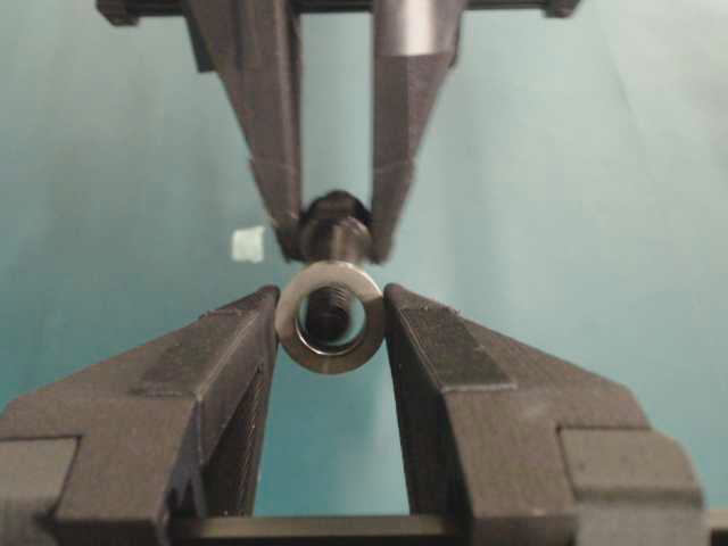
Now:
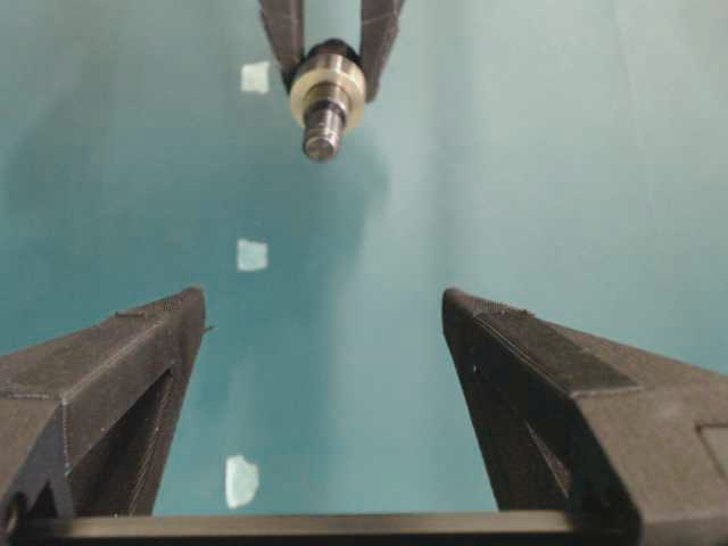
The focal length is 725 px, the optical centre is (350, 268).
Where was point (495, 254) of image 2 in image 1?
hidden
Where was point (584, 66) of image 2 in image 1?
[615, 211]
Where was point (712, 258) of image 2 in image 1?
out of view
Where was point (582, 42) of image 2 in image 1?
[611, 185]
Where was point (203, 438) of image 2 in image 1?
out of view
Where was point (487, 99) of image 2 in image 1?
[511, 250]
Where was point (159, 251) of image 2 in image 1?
hidden
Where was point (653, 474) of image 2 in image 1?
on the gripper
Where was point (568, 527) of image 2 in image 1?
on the gripper
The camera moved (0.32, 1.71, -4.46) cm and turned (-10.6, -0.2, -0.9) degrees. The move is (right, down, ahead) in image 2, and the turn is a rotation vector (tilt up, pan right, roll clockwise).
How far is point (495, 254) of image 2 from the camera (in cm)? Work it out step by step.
Match in image 1: hidden, so can't triangulate
Depth ≈ 28.6 cm
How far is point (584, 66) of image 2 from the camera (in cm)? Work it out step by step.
Match in image 1: (615, 211)
Lens distortion: small
Corrected for the turn = (615, 211) rotated by (10.6, 0.2, 0.9) degrees = (628, 77)
Disparity in x = 628 - 584 = 44 px
Pixels from centre = 628 - 350 = 278 px
Depth = (focal length * move right - pixels from centre * move ahead) / disparity = (725 * 0.32 - 278 * (-4.46)) / 44 = (232 - (-1239.88)) / 44 = 1471.88 / 44 = 33.5 cm
